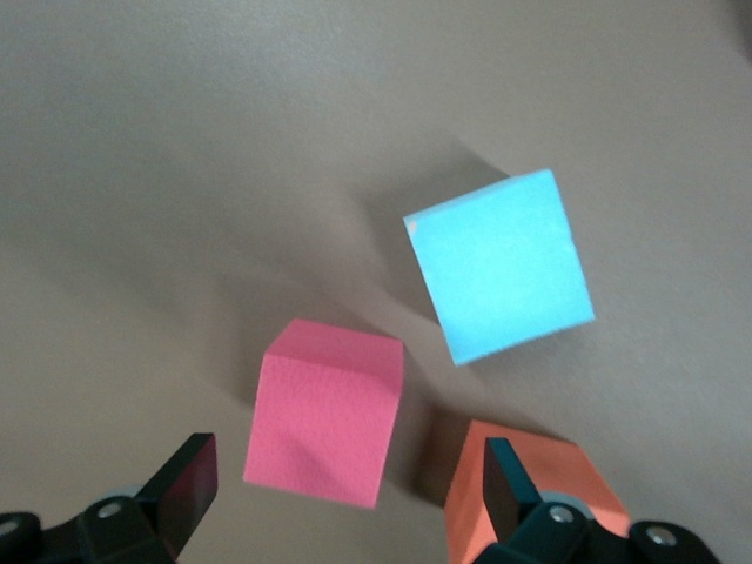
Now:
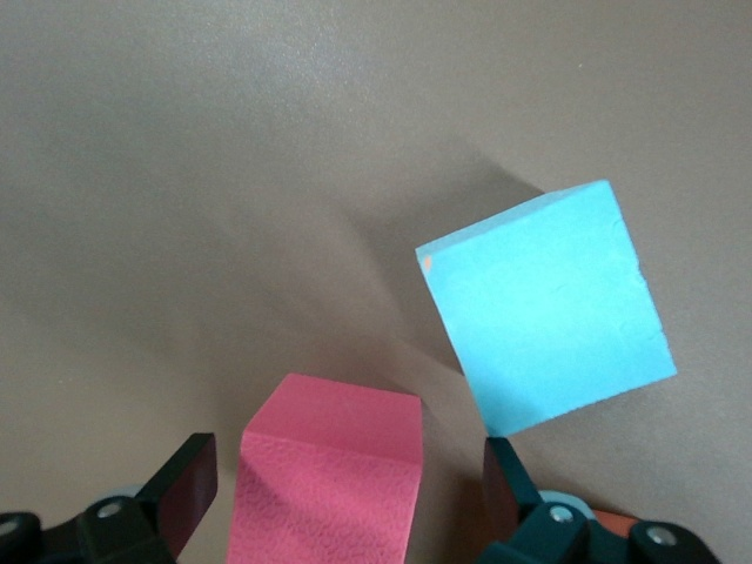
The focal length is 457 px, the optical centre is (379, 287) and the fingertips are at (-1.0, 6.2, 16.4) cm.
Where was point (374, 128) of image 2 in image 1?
[372, 116]
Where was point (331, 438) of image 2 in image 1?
[332, 359]
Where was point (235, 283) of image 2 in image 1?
[251, 242]
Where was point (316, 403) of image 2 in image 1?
[319, 341]
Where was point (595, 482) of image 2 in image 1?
[540, 413]
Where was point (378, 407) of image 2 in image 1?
[367, 344]
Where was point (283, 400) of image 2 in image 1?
[292, 337]
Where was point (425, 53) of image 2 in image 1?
[418, 55]
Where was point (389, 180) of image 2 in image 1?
[383, 160]
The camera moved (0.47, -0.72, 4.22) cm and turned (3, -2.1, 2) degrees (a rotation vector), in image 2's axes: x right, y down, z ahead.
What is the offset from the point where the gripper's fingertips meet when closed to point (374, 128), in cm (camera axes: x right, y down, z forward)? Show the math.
Same point in image 1: (372, 116)
Lens distortion: small
Without the rotation = (372, 116) rotated by (-3, 2.1, -2) degrees = (383, 143)
Disparity in y = 143 - 128 = 15 px
Pixels from centre = 143 - 287 = -144 px
Depth = (focal length * move down - pixels from centre * move ahead) / disparity = (457 * (-0.72) - (-144) * 4.22) / 15 = (-329.04 - (-607.68)) / 15 = 278.64 / 15 = 18.6 cm
Right of the camera = (x - centre x) * depth / focal length = (374 - 379) * 18.6 / 457 = -0.2 cm
Down from the camera = (y - centre y) * depth / focal length = (128 - 287) * 18.6 / 457 = -6.5 cm
Offset = (right, down, depth) - fingertips = (-0.2, -6.5, 18.6) - (-1.0, 6.2, 16.4) = (0.8, -12.7, 2.2) cm
Between the fingers? no
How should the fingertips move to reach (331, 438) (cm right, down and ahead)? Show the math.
Same point in image 1: (332, 359)
Lens distortion: small
Without the rotation = (332, 359) rotated by (-3, 2.1, -2) degrees = (351, 385)
Disparity in y = 385 - 438 = -53 px
Pixels from centre = 385 - 287 = 98 px
Depth = (focal length * move down - pixels from centre * move ahead) / disparity = (457 * (-0.72) - 98 * 4.22) / (-53) = (-329.04 - 413.56) / (-53) = -742.6 / (-53) = 14.0 cm
Right of the camera = (x - centre x) * depth / focal length = (331 - 379) * 14.0 / 457 = -1.5 cm
Down from the camera = (y - centre y) * depth / focal length = (438 - 287) * 14.0 / 457 = 4.6 cm
Offset = (right, down, depth) - fingertips = (-1.5, 4.6, 14.0) - (-1.0, 6.2, 16.4) = (-0.5, -1.6, -2.4) cm
Between the fingers? maybe
